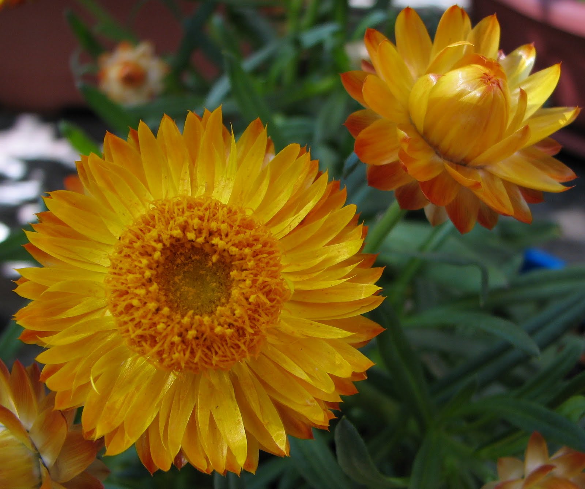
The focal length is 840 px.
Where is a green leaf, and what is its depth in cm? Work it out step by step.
Position in the image: (477, 323)
Opposite edges: (403, 320), (533, 340)
Apparent span = sqrt((533 - 403)**2 + (340 - 320)**2) = 132 px
Actual span ~ 2.2 cm
Depth = focal length * actual span / apparent span = 840 * 2.2 / 132 = 14.0 cm
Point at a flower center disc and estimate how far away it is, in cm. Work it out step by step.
Position in the image: (195, 285)
Opposite edges: (108, 292), (279, 276)
Apparent span = sqrt((279 - 108)**2 + (292 - 276)**2) = 172 px
Actual span ~ 2.4 cm
Depth = focal length * actual span / apparent span = 840 * 2.4 / 172 = 11.7 cm
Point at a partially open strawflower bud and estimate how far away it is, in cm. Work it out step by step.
Position in the image: (457, 121)
Opposite edges: (364, 39), (563, 190)
Apparent span = sqrt((563 - 364)**2 + (190 - 39)**2) = 250 px
Actual span ~ 3.5 cm
Depth = focal length * actual span / apparent span = 840 * 3.5 / 250 = 11.8 cm
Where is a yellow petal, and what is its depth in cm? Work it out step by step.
Position in the image: (228, 416)
Opposite edges: (216, 370), (241, 465)
Apparent span = sqrt((241 - 216)**2 + (465 - 370)**2) = 98 px
Actual span ~ 1.3 cm
Depth = focal length * actual span / apparent span = 840 * 1.3 / 98 = 11.1 cm
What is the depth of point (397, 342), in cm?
13.6
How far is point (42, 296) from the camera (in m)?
0.112
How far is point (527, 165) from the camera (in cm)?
11.9
